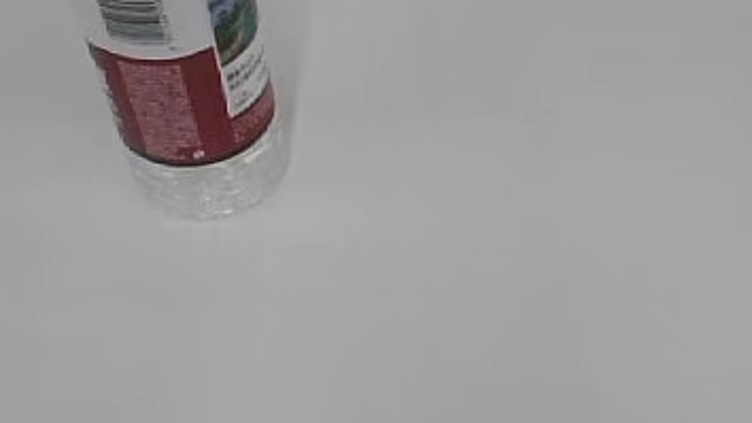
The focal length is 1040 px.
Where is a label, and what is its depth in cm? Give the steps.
Position in the image: (177, 41)
Endpoints: (98, 66), (260, 34)
Size in the image = √((260 − 98)² + (66 − 34)²) = 165 px
True size ≈ 5.9 cm
Distance from the camera = focal length × true size / size in the image = 1040 × 5.9 / 165 = 37.2 cm
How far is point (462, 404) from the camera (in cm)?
39.1
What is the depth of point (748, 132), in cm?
47.9
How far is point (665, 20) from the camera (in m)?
0.523
